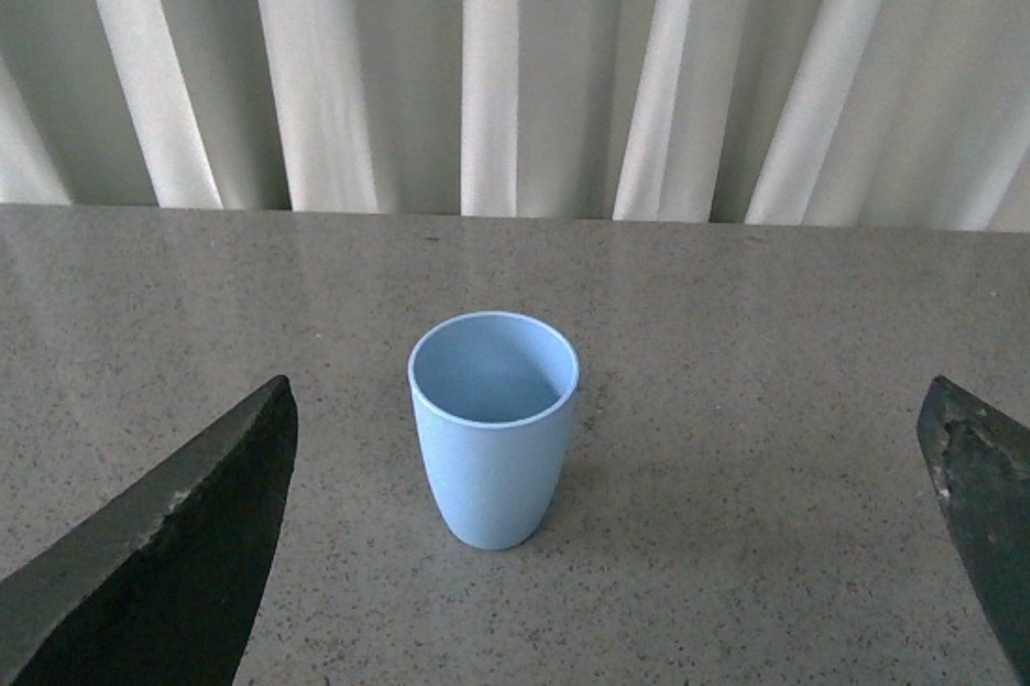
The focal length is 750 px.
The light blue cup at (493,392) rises 10.6 cm from the table.
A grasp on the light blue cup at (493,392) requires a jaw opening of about 6.7 cm.
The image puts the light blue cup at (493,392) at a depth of 39.4 cm.
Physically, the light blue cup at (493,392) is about 11.8 cm in length.
